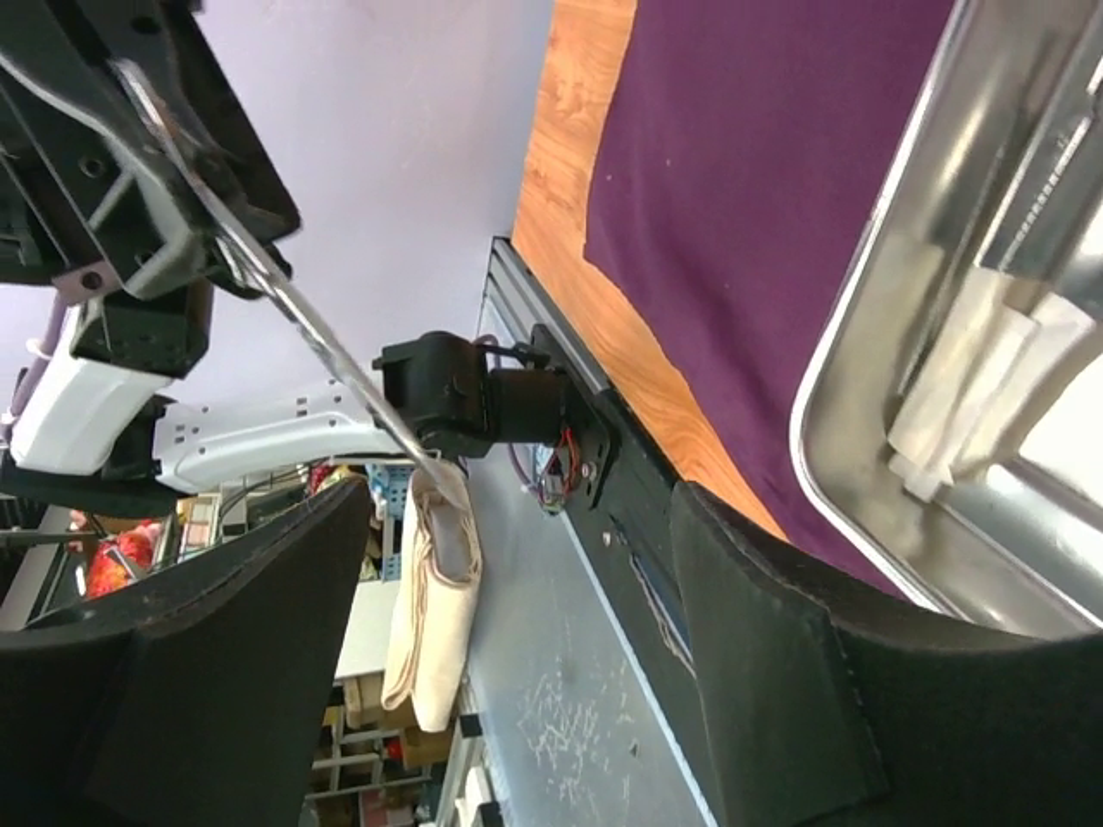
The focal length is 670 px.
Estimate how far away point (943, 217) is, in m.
0.22
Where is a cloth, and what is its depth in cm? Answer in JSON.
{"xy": [435, 607], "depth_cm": 80.1}
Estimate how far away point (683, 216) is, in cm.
39.8
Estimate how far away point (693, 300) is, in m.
0.37
